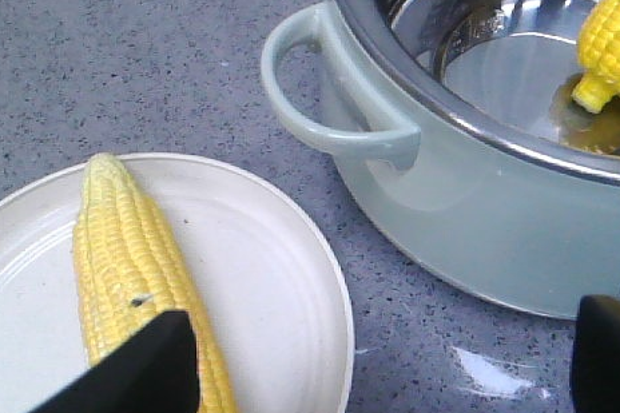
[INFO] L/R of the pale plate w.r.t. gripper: left
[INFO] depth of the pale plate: 0.32 metres
